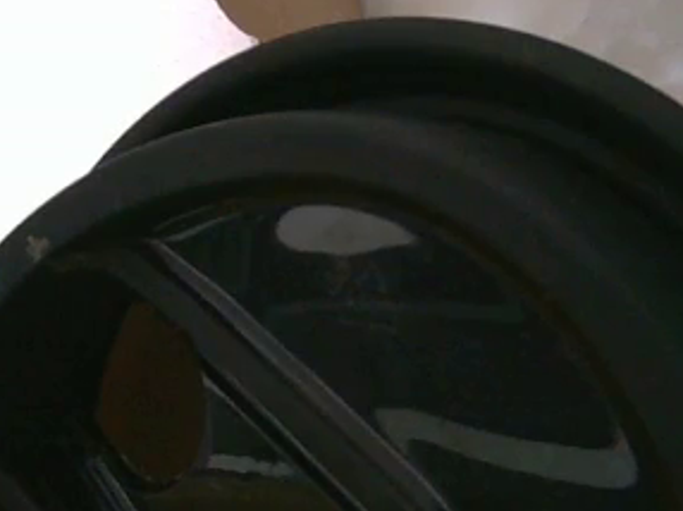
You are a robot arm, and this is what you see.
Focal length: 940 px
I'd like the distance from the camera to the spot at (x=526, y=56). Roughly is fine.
It's about 7 cm away.

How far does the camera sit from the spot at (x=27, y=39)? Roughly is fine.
Looks like 19 cm.

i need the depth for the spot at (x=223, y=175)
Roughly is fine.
About 7 cm from the camera.

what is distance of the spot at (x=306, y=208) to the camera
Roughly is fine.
7 cm from the camera.

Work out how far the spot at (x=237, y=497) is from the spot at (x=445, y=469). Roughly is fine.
Roughly 2 cm in a straight line.

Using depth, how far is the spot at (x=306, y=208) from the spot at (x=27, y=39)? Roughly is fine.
They're about 14 cm apart.

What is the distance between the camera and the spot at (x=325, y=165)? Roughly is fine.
6 cm, roughly.

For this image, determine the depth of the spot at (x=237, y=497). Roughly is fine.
Its depth is about 8 cm.

